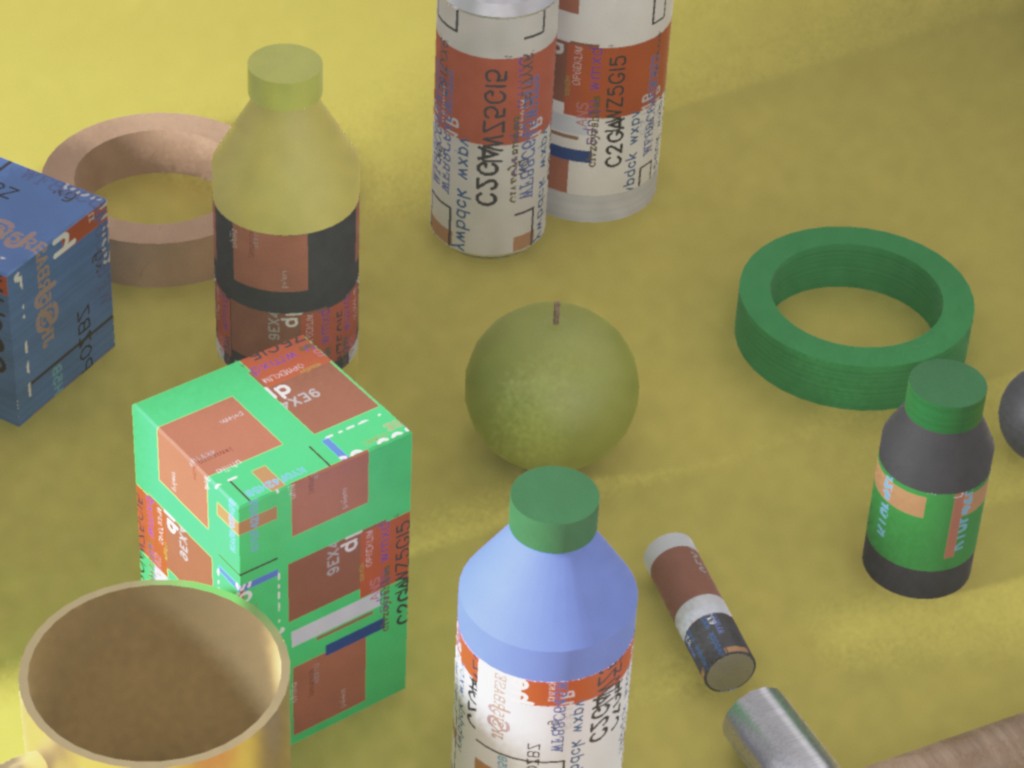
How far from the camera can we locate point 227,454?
97.2 centimetres

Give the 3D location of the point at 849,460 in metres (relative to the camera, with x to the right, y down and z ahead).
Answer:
(0.142, 0.032, 1.183)

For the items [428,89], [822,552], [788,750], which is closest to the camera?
[788,750]

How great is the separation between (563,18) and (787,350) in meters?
0.181

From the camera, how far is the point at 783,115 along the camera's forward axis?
4.559 feet

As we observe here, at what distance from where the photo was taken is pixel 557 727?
0.966 meters

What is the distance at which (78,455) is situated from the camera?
1.164 meters

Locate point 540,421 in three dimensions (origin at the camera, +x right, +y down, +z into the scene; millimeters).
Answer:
(11, 15, 1127)

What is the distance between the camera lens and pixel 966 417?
42.12 inches

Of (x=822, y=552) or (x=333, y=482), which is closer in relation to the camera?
(x=333, y=482)

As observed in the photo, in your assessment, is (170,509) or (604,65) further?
(604,65)

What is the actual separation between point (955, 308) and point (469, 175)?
0.222 meters

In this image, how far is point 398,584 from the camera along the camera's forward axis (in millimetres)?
1028

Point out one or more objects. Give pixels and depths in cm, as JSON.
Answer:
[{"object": "bottle", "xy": [544, 635], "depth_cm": 94.3}, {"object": "box", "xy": [287, 516], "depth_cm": 96.8}]

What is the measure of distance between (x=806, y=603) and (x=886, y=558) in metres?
0.036

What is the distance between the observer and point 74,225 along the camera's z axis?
1.158 meters

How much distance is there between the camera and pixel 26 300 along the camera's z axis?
1.146m

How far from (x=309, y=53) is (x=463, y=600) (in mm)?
272
